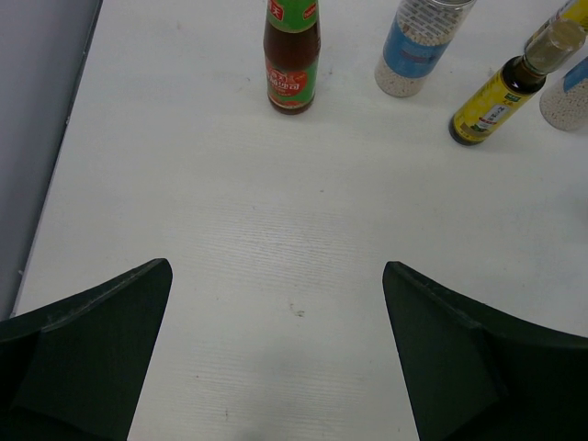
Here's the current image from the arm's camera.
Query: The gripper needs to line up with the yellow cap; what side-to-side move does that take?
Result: 199 mm to the right.
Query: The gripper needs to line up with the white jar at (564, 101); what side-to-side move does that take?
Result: 294 mm to the right.
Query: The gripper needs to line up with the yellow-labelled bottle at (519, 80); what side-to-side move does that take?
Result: 193 mm to the right.
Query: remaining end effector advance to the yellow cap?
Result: Approx. 183 mm.
